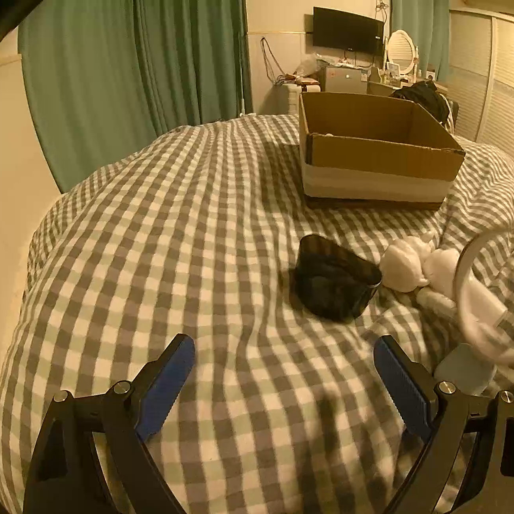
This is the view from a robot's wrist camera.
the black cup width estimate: 2.7 in
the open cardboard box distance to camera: 9.6 in
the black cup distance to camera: 7.3 in
